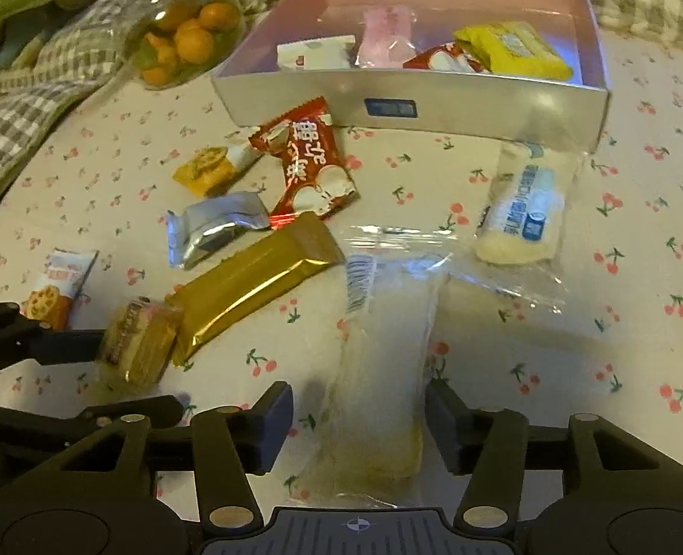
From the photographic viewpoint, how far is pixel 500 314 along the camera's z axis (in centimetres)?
18.5

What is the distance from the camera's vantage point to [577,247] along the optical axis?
193 millimetres

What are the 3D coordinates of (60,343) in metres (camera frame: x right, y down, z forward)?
(-0.150, 0.034, 0.193)

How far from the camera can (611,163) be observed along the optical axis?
216 mm

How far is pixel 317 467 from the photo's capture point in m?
0.17

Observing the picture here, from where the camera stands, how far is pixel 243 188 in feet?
0.89

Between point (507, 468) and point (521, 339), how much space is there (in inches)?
4.76

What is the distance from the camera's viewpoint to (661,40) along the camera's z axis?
10.70 inches

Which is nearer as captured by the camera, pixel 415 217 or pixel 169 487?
pixel 169 487

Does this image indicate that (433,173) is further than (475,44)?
No

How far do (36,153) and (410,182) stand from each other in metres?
0.39

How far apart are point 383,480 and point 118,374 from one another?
14.2 cm

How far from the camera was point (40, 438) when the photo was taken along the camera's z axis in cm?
12.4

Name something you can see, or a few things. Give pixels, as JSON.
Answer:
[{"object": "long clear packet", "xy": [388, 361]}]

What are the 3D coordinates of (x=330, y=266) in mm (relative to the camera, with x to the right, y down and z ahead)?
(-5, -6, 217)

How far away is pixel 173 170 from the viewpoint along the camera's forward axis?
305 millimetres

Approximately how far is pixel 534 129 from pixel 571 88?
0.04 m

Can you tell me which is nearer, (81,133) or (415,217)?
(415,217)
